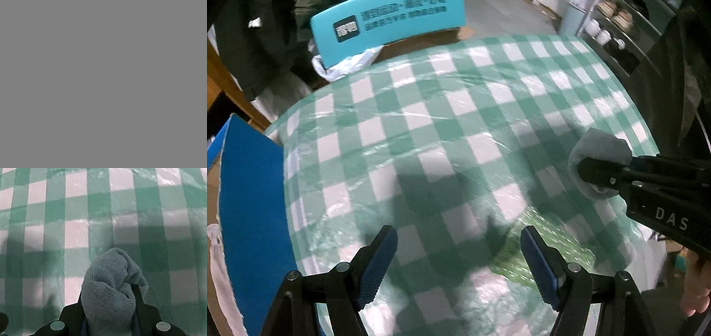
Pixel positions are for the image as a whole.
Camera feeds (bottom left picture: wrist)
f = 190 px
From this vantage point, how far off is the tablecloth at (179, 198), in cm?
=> 20 cm
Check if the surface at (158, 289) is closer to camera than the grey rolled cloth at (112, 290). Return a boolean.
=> false
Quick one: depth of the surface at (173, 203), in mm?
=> 203 mm
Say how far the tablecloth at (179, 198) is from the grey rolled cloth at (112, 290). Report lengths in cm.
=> 16 cm
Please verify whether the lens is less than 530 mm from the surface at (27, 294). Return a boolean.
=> true
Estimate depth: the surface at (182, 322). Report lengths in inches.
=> 7 in
